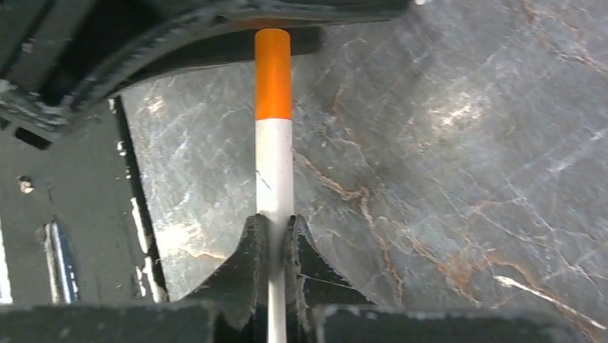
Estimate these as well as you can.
dist the point at column 30, row 281 to the point at column 572, row 277? Use a full sentence. The 3D distance between the point at column 30, row 281 and the point at column 572, row 277 comes to 10.9 inches.
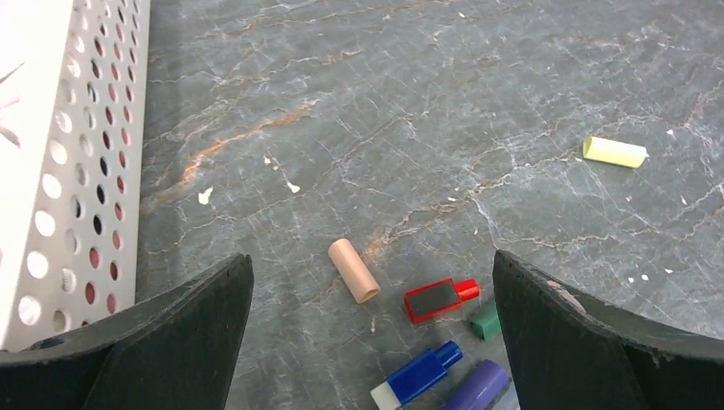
dist the point at column 290, row 64 to the point at column 571, row 170? Use a full sentence. The 3D distance between the point at column 290, row 64 and the point at column 571, row 170 comes to 7.3 inches.
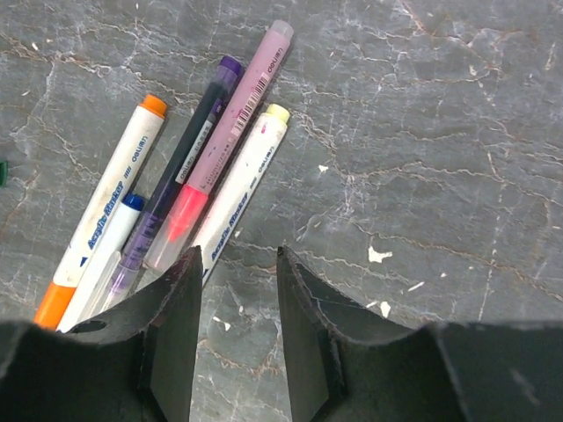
dist the point at column 491, row 61 to the point at column 85, row 315? Use a full sentence. The 3D distance between the point at column 491, row 61 and the point at column 85, row 315 comes to 8.4 inches.
